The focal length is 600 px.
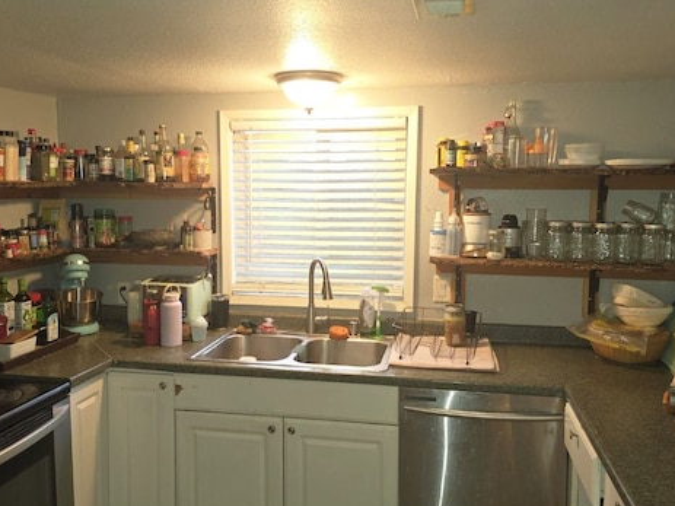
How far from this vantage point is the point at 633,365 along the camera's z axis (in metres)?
2.33

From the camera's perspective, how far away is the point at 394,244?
2.83m

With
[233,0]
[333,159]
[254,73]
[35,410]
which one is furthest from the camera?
[333,159]

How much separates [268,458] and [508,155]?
1.57 meters

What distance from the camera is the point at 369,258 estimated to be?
9.41 ft

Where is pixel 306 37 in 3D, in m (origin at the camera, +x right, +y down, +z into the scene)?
(-0.09, -0.66, 1.83)

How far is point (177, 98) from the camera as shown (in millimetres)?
2957

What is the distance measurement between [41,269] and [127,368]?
1032 mm

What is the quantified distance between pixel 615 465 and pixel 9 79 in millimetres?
2684

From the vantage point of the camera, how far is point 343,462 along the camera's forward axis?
226cm

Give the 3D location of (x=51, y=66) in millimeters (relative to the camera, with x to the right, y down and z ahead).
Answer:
(-1104, -721, 2310)

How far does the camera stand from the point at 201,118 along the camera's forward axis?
2.94 m

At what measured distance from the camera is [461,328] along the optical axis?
258 centimetres

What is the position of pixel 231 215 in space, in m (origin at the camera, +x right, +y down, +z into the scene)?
(-0.53, -0.19, 2.97)

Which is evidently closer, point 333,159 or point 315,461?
point 315,461

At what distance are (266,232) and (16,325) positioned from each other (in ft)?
3.80

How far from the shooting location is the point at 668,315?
7.90 ft

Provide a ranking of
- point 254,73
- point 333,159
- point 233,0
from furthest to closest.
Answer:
point 333,159, point 254,73, point 233,0

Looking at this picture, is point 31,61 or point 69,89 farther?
point 69,89

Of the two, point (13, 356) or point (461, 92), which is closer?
point (13, 356)

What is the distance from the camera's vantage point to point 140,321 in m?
2.73

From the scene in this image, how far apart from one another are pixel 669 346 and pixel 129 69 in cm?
239

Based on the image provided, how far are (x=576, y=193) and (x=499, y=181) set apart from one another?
0.33m
